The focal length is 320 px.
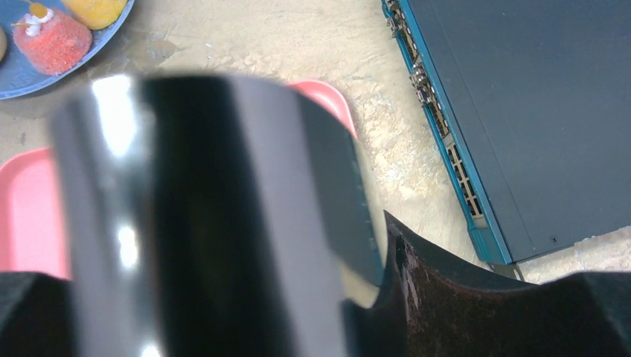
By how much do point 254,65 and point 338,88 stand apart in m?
0.078

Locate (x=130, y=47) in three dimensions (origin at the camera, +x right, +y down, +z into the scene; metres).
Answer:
(-0.177, -0.126, 0.297)

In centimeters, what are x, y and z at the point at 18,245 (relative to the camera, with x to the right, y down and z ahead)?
(-25.2, 5.1, 26.6)

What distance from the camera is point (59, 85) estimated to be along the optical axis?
294mm

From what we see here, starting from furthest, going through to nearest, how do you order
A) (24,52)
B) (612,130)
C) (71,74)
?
(71,74)
(24,52)
(612,130)

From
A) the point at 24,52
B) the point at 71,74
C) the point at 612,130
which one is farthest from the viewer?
the point at 71,74

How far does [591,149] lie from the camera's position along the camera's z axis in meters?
0.220

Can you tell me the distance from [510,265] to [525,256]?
0.013 metres

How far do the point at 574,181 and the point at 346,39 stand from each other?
0.209 metres

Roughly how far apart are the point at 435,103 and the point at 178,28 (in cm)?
24.1

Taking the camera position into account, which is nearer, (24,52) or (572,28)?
(572,28)

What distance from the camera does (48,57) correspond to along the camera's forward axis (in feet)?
0.871

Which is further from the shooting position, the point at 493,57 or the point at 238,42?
the point at 238,42

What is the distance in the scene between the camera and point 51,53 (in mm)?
265

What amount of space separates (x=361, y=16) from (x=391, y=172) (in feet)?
0.481

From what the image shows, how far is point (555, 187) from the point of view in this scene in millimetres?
216

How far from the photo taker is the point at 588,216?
0.212m

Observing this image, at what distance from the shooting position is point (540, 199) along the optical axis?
0.706ft

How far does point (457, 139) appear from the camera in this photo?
0.741 feet

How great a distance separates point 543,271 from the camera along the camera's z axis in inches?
9.73

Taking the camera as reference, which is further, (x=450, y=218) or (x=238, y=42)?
(x=238, y=42)

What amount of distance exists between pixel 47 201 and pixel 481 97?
358mm

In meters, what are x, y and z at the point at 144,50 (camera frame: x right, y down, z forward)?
(-0.163, -0.123, 0.296)
